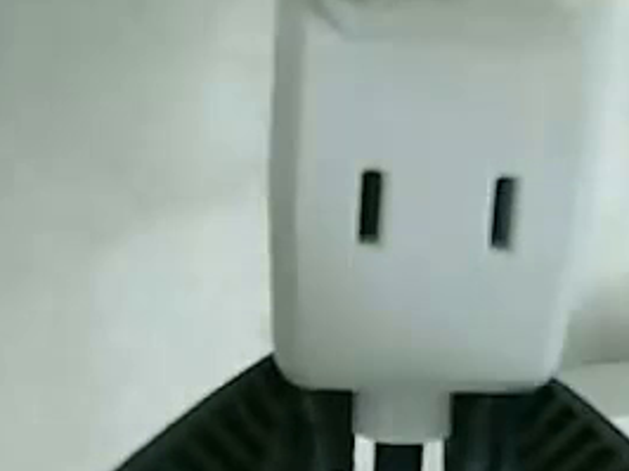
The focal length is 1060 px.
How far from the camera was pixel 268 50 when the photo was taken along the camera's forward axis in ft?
0.533

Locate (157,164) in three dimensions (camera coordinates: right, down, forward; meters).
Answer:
(-0.024, -0.011, 0.167)

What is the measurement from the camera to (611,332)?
0.575 ft

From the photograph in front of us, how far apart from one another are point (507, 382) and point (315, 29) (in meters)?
0.042

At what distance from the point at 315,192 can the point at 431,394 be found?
2.8 centimetres

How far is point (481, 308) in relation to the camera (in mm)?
106

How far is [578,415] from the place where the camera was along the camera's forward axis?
0.363 feet

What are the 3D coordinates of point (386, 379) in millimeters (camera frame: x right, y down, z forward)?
(8, 15, 112)

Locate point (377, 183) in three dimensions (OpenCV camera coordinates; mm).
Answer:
(6, -5, 101)

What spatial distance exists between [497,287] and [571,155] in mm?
16

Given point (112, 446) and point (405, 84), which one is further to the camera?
point (112, 446)

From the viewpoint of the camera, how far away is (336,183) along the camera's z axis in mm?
101

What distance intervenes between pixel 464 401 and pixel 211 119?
69mm

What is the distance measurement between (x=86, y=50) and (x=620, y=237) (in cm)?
8.8

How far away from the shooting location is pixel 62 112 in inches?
6.48

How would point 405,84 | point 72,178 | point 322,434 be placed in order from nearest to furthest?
point 405,84 < point 322,434 < point 72,178

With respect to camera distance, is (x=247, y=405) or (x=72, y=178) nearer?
(x=247, y=405)

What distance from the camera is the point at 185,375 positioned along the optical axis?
175 mm

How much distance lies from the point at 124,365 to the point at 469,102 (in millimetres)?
96

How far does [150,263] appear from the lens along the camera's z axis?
0.171 meters

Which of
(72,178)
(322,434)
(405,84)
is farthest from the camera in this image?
(72,178)

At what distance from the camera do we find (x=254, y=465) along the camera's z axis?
0.106 metres

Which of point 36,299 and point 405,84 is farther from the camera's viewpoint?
point 36,299
